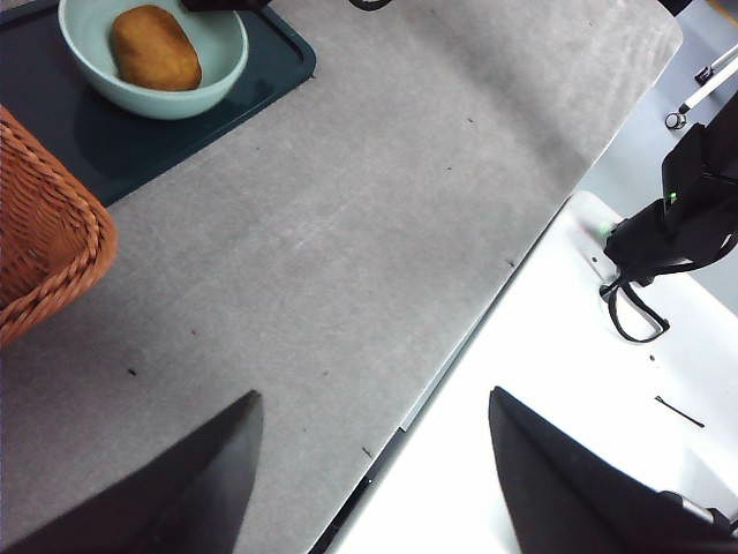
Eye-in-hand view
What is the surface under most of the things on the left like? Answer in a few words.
A flat, mottled grey tabletop.
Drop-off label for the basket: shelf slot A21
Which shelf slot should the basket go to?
The basket should go to shelf slot A21.
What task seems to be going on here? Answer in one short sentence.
A robot seems to be moving a food-like item into or out of a bowl.
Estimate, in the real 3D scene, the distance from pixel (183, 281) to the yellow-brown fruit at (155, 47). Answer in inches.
6.5 inches
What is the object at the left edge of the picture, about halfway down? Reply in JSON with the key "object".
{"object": "brown wicker basket"}
